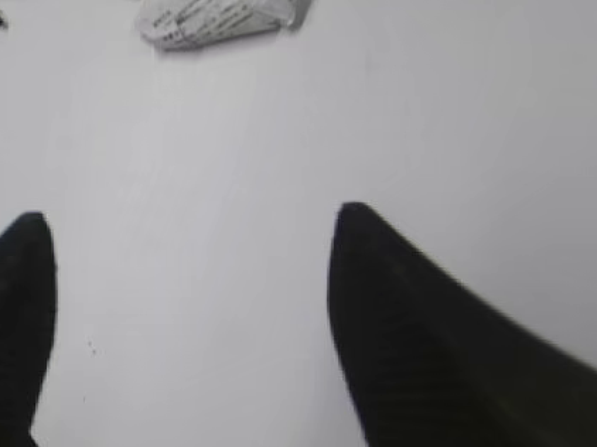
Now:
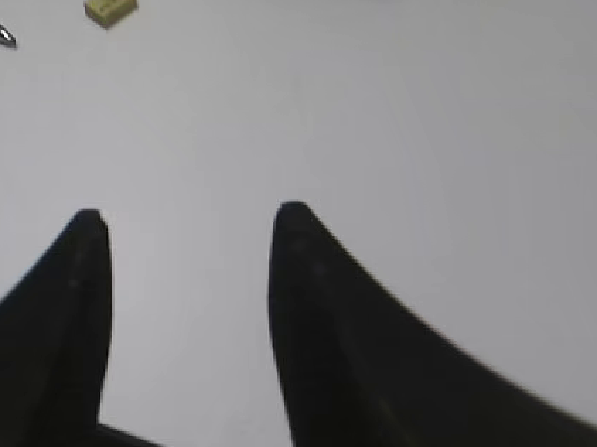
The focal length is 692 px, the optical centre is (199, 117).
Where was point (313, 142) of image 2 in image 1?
[388, 167]
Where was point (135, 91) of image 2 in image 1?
[156, 91]
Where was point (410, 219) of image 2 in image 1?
[515, 287]
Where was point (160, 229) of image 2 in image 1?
[191, 297]
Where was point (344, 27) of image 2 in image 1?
out of view
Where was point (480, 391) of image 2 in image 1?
on the gripper
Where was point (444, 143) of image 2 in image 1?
[572, 168]
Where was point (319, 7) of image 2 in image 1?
out of view
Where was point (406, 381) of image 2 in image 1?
on the gripper
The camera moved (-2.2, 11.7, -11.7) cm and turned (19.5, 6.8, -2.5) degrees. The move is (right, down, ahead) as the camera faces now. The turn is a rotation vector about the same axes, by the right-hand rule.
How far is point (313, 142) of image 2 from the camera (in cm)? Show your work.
In image 1: (388, 167)
Lens distortion: small
Without the rotation = (388, 167) rotated by (-19.5, -6.8, 2.5) degrees = (306, 422)
Parallax in y = 422 − 142 = 280 px
Pixels from centre = 422 − 117 = 305 px
Depth = (focal length × move down − pixels from centre × move ahead) / parallax = (692 × 11.7 − 305 × (-11.7)) / 280 = (8096.4 − (-3568.5)) / 280 = 11664.9 / 280 = 41.7 cm
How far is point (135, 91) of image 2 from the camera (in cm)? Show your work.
In image 1: (156, 91)
Lens distortion: small
Without the rotation = (156, 91) rotated by (-19.5, -6.8, 2.5) degrees = (64, 331)
Parallax in y = 331 − 91 = 240 px
Pixels from centre = 331 − 117 = 214 px
Depth = (focal length × move down − pixels from centre × move ahead) / parallax = (692 × 11.7 − 214 × (-11.7)) / 240 = (8096.4 − (-2503.8)) / 240 = 10600.2 / 240 = 44.2 cm
